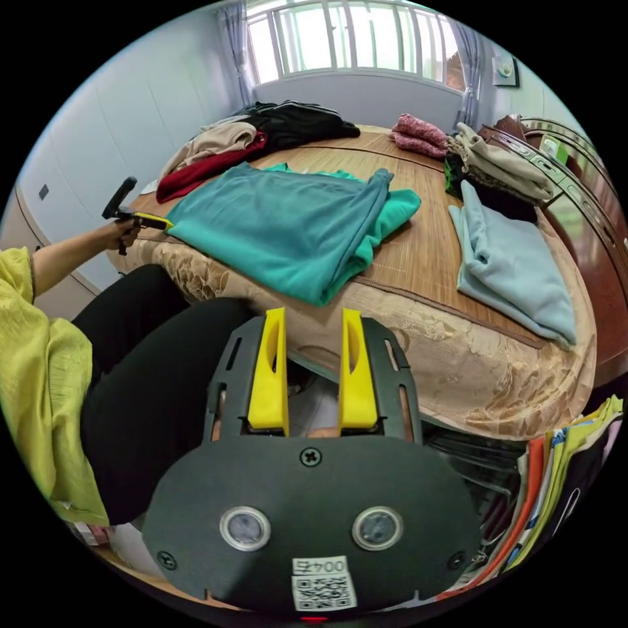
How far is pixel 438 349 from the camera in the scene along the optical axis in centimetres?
23.6

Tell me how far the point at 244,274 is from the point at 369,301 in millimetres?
232

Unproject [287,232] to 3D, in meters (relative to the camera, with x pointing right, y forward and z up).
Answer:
(-0.049, 0.304, 0.150)

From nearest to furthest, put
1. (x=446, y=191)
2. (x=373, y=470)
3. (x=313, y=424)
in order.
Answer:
(x=373, y=470), (x=446, y=191), (x=313, y=424)

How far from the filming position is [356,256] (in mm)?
260

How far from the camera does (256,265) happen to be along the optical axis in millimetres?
294

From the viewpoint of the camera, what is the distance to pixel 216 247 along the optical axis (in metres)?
0.333

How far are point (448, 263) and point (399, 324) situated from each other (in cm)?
18.8

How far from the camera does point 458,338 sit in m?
0.227

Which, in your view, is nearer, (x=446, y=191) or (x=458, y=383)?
(x=458, y=383)

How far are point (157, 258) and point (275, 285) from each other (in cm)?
47.8

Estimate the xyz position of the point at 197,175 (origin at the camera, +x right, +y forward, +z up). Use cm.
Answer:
(-59.8, 63.8, 71.4)

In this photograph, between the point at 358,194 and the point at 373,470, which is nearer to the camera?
the point at 373,470

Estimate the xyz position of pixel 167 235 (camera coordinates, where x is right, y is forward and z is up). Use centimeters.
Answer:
(-49.4, 45.1, 27.1)

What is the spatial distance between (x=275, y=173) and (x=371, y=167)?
0.362 metres

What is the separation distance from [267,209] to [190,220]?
10.53 inches

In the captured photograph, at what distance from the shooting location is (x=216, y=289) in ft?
1.182

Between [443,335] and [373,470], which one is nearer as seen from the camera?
[373,470]

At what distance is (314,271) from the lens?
0.863 ft

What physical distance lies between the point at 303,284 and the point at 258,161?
887mm

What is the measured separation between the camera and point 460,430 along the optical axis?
0.234 metres

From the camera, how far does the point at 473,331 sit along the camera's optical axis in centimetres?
22.6

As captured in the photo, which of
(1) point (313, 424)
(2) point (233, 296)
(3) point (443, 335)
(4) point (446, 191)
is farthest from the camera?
(1) point (313, 424)
